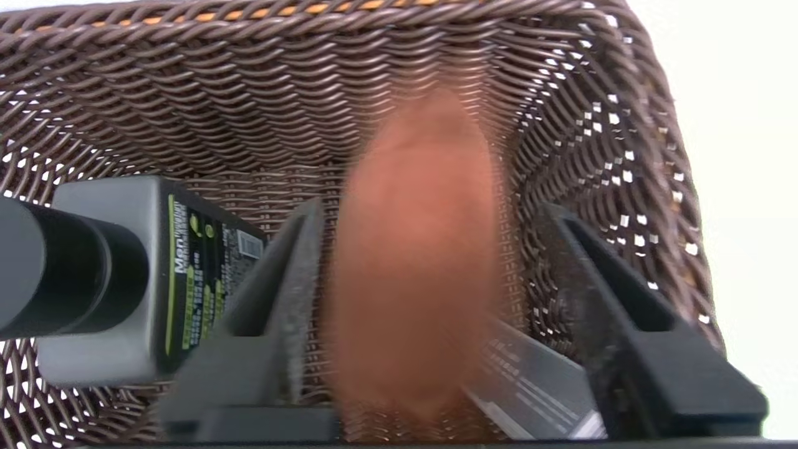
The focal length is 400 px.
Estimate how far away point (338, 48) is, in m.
0.165
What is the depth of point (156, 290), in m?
0.120
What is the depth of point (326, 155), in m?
0.236
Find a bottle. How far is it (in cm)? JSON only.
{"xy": [102, 280], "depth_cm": 10.4}
